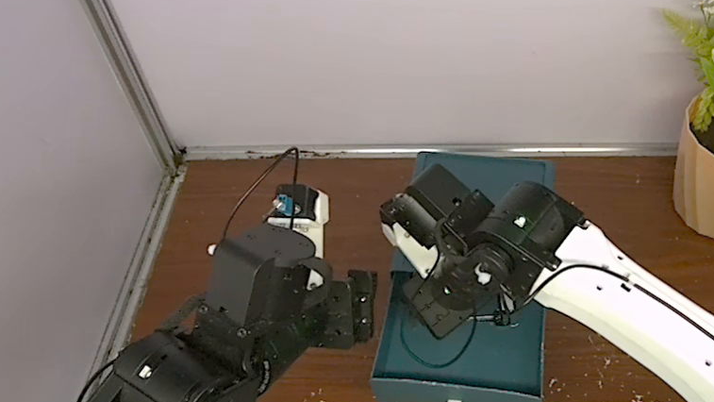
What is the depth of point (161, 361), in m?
0.46
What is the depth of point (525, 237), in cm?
52.6
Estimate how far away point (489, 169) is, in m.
0.91
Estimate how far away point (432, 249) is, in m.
0.60
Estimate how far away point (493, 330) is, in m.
0.84
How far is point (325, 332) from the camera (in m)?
0.61
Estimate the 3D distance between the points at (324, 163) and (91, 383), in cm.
83.7
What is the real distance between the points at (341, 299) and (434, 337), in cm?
12.5
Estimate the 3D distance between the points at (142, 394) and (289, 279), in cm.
11.9
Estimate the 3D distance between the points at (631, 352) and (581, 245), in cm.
9.1
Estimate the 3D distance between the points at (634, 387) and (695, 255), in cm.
26.8
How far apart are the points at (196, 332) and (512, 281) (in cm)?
24.2
